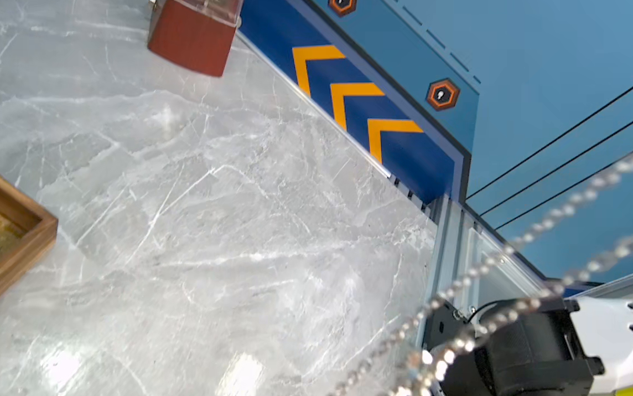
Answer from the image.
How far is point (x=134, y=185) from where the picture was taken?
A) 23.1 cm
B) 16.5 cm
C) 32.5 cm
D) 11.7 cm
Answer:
C)
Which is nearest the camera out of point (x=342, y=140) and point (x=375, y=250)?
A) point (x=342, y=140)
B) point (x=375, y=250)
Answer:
B)
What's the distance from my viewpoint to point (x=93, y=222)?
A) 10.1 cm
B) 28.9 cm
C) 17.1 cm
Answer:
B)
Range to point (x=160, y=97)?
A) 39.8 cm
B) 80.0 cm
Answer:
A)
